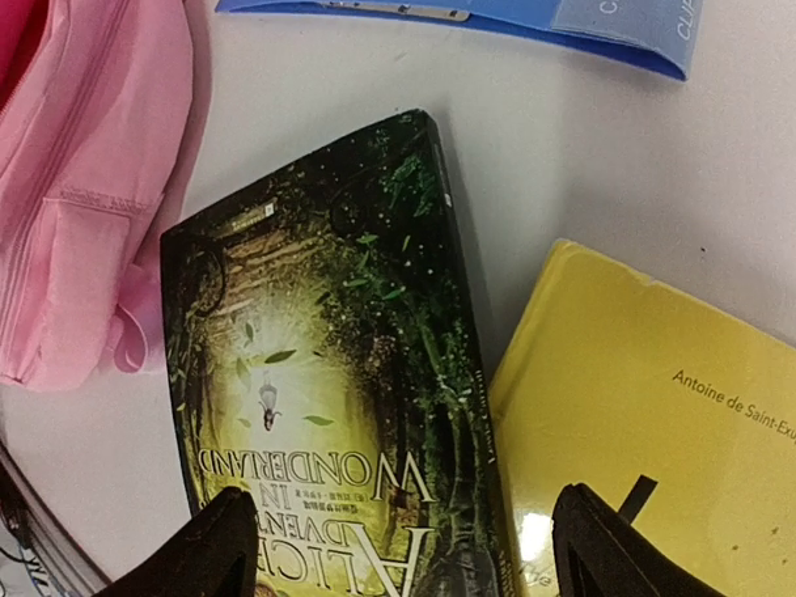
Question: If the wrist camera were aimed at the yellow book at (655, 414), which way should it pan to aim at the green book at (341, 401), right or left?
Answer: left

Question: In a top-bottom mirrored copy of this photo, which side shows the yellow book at (655, 414), left or right?
Answer: right

